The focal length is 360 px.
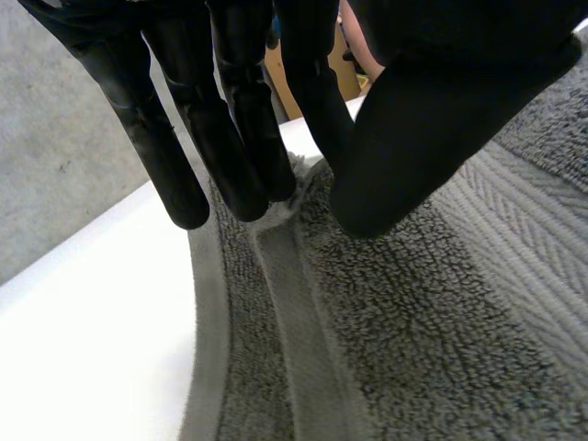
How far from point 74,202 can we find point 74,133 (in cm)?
13.3

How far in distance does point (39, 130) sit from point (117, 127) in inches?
6.01

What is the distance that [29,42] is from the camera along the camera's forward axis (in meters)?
0.637

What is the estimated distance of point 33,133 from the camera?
0.622 metres

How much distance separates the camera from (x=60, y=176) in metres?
0.648

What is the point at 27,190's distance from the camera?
60.3 centimetres

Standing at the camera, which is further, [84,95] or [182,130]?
[182,130]

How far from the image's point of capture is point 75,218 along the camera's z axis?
26.10 inches

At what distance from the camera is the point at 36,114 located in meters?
0.629

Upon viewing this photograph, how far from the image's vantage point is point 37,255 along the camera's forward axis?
0.600 metres

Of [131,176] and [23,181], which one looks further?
[131,176]

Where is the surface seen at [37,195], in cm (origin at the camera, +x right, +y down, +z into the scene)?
(-44.2, -4.9, 61.3)

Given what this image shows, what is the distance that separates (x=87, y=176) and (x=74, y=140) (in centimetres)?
7.2

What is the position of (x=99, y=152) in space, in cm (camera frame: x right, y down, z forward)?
(-39.0, -14.1, 71.7)

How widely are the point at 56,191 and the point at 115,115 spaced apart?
0.695 feet

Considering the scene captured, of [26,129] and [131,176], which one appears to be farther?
[131,176]

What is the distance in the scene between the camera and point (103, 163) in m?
0.721

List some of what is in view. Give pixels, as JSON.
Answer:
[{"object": "grey terry towel", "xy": [414, 322]}]
